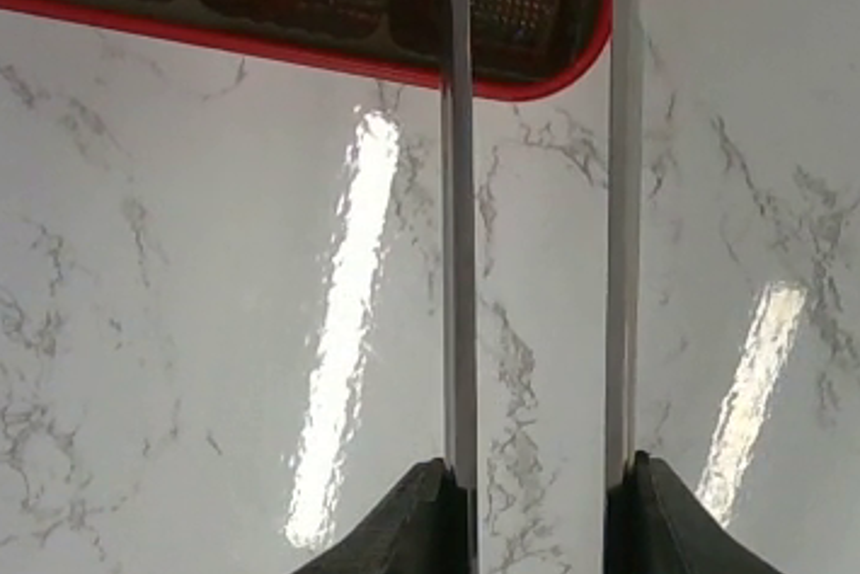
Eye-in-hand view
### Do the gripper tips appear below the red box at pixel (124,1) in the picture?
yes

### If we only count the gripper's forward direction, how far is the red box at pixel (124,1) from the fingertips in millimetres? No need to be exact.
110 millimeters

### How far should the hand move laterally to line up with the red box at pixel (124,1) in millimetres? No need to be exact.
left by 90 millimeters

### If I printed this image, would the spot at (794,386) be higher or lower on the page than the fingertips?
higher

